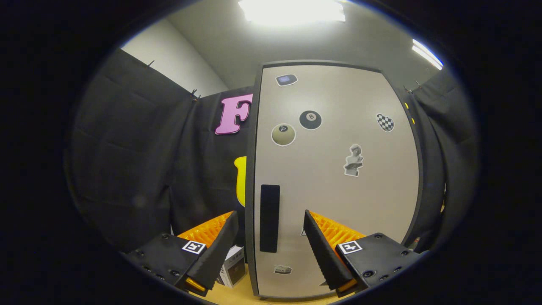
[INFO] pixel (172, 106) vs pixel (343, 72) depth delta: 526 mm
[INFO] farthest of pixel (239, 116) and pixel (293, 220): pixel (239, 116)
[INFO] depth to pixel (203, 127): 878 mm
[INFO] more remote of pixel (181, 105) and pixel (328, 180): pixel (181, 105)
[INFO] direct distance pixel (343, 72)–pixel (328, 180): 293 mm
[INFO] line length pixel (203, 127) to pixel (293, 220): 943 mm
